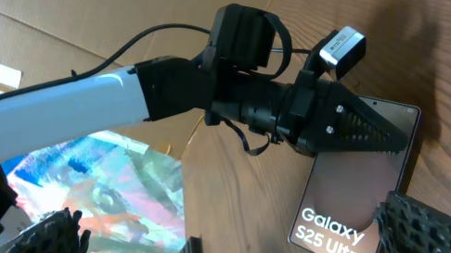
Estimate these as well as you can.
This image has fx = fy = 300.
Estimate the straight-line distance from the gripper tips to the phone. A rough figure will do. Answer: The phone is 23 cm away.
